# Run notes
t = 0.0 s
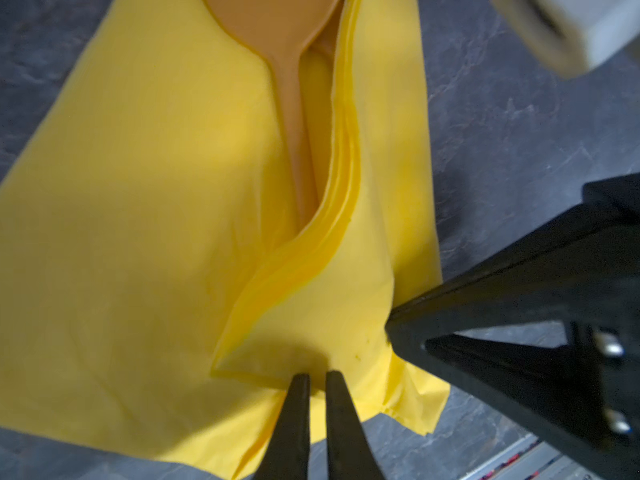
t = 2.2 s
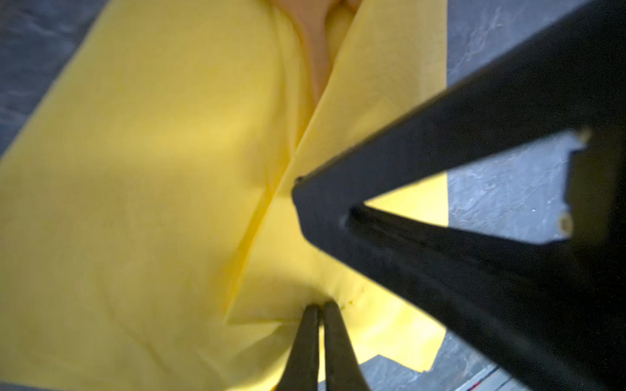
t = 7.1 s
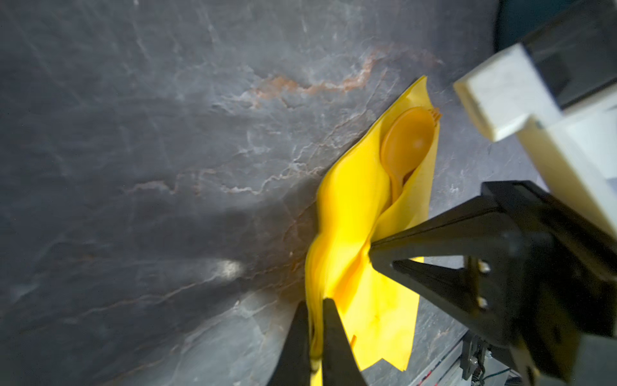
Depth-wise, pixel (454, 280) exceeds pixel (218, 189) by 5.0 centimetres.
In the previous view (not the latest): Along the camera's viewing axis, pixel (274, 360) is 6.4 centimetres out.
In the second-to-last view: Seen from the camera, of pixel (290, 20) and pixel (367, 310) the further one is pixel (367, 310).
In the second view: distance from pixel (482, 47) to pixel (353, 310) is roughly 12.8 centimetres
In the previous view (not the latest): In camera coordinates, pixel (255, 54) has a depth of 6.7 centimetres.
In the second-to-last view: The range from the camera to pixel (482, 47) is 10.2 centimetres.
